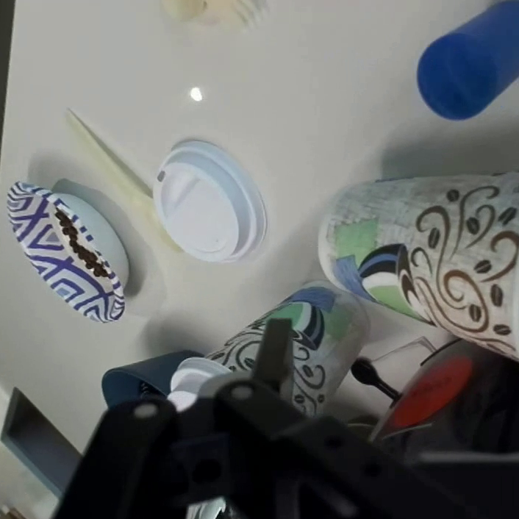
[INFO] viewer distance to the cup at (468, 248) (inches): 8
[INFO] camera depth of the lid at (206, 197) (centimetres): 37
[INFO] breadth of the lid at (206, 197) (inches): 3
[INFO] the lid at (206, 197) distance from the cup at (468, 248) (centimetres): 22
